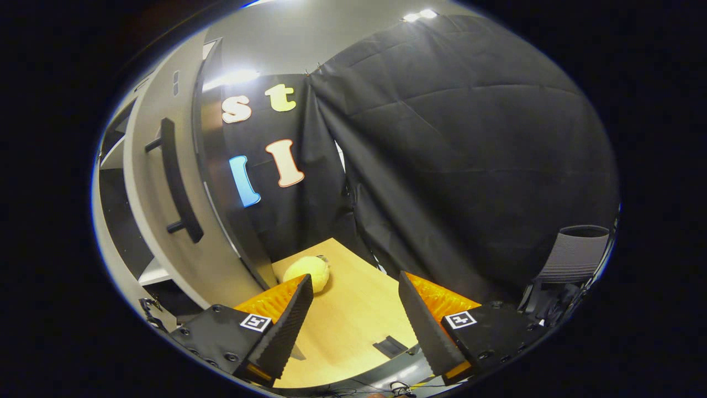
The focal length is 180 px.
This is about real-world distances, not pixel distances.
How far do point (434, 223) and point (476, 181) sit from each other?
30.2 centimetres

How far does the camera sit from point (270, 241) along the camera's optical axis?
0.911 m

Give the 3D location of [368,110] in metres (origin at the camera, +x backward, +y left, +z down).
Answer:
(-0.775, -0.072, -0.534)

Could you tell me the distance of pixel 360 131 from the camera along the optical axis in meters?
0.880

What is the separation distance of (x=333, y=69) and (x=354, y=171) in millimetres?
825

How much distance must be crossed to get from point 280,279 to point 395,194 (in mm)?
699

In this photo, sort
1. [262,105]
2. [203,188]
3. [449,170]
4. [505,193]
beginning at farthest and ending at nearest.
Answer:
[262,105] → [449,170] → [505,193] → [203,188]

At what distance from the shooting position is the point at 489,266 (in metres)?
0.588

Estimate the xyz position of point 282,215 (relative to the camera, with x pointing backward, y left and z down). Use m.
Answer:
(-0.968, 0.418, 0.083)

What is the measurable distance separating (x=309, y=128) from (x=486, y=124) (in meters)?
1.034

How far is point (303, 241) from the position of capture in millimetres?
1055

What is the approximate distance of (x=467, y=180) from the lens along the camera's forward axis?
1.826 feet

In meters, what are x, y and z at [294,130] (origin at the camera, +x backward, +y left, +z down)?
(-1.017, 0.388, -0.544)

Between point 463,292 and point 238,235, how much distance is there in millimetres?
1023

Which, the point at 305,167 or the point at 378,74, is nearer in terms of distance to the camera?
the point at 378,74

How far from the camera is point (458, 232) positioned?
0.667 metres

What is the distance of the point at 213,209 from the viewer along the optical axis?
270 mm

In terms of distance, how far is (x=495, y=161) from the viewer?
44.6 cm

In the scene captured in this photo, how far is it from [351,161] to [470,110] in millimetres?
743

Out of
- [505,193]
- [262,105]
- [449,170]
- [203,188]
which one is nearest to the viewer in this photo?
[203,188]

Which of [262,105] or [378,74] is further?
[262,105]

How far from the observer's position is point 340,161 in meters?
1.101

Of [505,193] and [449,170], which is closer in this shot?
[505,193]
